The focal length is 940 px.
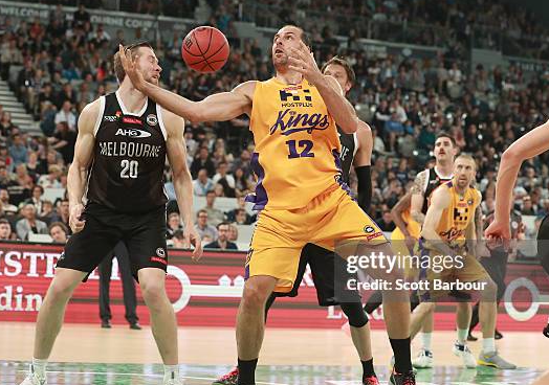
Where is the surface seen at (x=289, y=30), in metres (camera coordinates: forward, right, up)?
(6.37, 0.10, 1.09)

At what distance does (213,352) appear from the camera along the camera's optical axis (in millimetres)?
10761

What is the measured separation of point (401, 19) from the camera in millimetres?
32542

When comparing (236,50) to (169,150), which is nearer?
(169,150)

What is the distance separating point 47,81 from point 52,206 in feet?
21.2

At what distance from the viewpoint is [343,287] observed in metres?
7.22

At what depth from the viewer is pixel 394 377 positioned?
21.1 feet

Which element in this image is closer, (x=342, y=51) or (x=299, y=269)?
(x=299, y=269)

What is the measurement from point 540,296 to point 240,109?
1140cm

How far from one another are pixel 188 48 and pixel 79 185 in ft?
4.21

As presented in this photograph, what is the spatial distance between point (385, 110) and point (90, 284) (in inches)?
507

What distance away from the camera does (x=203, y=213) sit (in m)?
16.0

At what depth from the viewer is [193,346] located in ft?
37.1

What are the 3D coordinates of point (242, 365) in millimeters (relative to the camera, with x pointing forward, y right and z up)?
(6325, -215, -1165)

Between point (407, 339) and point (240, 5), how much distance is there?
22044 mm

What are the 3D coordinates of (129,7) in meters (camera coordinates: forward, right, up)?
(25.64, -3.94, 5.03)

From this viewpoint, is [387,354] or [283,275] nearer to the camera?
[283,275]

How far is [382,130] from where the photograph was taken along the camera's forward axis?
25.0 m

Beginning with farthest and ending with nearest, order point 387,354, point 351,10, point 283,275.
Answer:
point 351,10, point 387,354, point 283,275

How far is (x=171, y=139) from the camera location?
6.69 m

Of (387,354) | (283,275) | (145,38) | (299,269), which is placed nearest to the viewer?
(283,275)

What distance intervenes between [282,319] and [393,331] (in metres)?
8.79

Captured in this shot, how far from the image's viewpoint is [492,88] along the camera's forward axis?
30.3m
